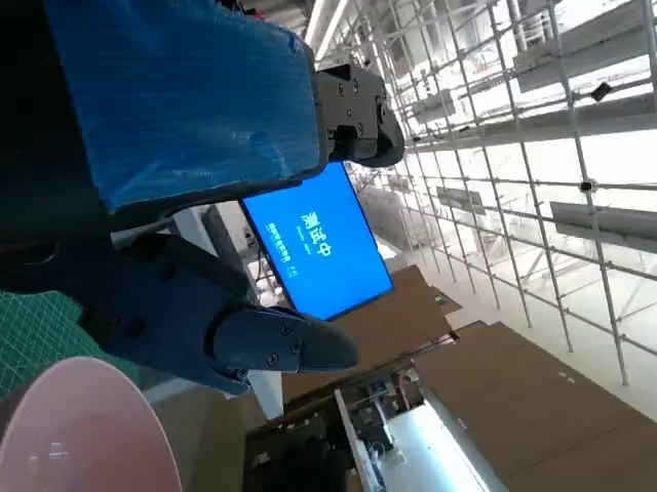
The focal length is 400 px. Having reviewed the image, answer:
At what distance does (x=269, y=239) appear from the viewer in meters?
1.227

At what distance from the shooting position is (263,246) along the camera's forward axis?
1.231 meters

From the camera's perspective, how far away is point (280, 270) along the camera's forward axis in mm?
1248

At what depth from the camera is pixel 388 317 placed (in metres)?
2.962

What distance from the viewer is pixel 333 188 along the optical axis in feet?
4.009

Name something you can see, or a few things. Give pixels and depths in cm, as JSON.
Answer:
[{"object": "blue screen", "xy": [319, 245], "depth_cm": 124.9}]

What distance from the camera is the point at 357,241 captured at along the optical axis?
1.263m

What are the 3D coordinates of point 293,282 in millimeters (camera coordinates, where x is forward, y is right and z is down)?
(1258, -106, 105)

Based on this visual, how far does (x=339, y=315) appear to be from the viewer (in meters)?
1.294

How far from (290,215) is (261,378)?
0.476 metres

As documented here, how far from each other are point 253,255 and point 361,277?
35.9 cm

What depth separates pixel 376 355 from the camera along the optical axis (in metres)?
2.924

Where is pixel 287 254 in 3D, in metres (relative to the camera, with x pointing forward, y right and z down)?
(1.242, -0.121, 0.019)
